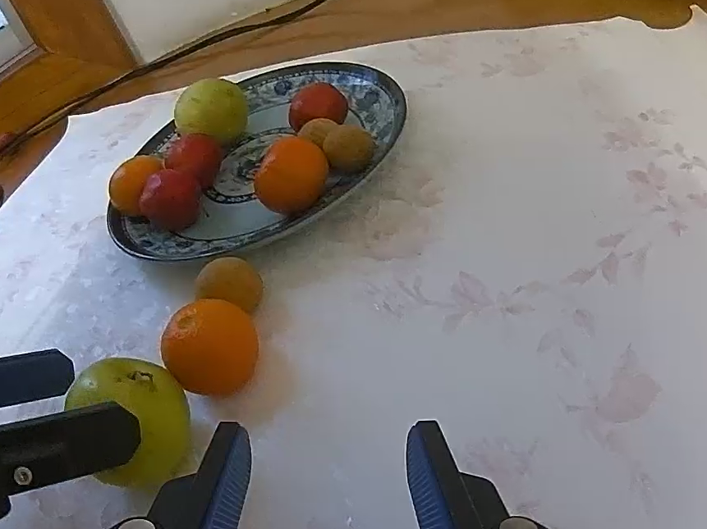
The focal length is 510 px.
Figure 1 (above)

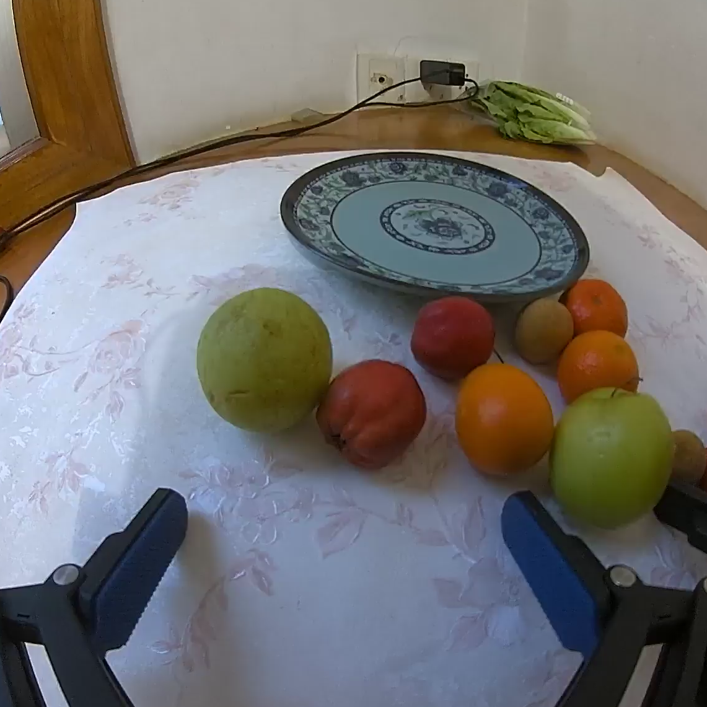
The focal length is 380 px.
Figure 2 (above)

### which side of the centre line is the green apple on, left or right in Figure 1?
left

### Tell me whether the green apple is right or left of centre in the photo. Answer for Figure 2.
right

